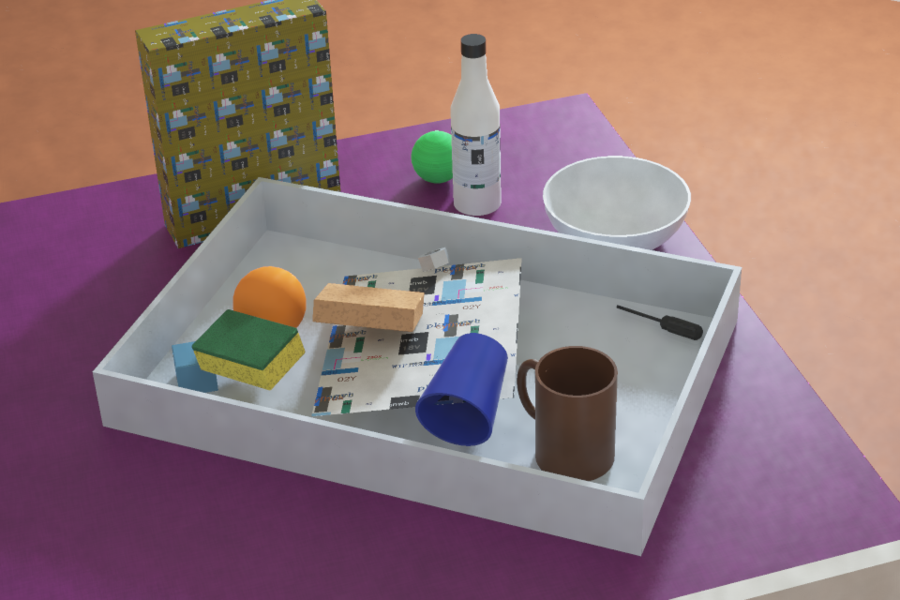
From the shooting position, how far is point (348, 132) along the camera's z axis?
379.6cm

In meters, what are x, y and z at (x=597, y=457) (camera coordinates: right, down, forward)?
(0.150, 0.159, 1.782)

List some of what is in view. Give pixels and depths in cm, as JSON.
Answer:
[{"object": "nut", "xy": [434, 259], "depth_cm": 202.3}, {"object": "box", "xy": [368, 307], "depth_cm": 187.0}]

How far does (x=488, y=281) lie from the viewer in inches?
78.67

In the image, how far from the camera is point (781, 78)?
12.888 ft

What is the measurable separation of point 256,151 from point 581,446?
612mm

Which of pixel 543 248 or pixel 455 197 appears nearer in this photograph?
pixel 543 248

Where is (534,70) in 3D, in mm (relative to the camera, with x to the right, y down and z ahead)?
(193, -520, 3990)

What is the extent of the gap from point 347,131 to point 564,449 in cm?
212.0

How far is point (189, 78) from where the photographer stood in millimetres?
2037

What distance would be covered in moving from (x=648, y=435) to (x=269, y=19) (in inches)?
26.03

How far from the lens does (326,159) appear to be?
7.148ft

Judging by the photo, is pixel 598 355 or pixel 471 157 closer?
pixel 598 355

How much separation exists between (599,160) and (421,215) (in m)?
0.254

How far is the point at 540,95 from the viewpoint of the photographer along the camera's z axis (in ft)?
12.797

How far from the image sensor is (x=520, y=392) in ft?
6.019

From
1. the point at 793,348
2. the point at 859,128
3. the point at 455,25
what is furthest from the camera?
the point at 455,25

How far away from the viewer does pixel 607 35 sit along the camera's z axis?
4115 millimetres
